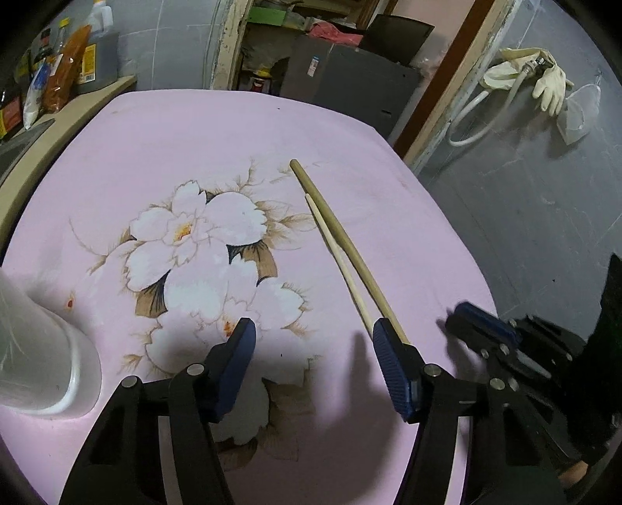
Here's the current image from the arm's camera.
Question: Checking: how far is the pink flowered tablecloth at (163, 140) from my camera right now? If it isn't there, say "can't see it".
Answer: 18.7 cm

Question: How do the spot at (169, 294) and the spot at (362, 337) compare, which is closer to the camera?
Answer: the spot at (169, 294)

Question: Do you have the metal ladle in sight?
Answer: no

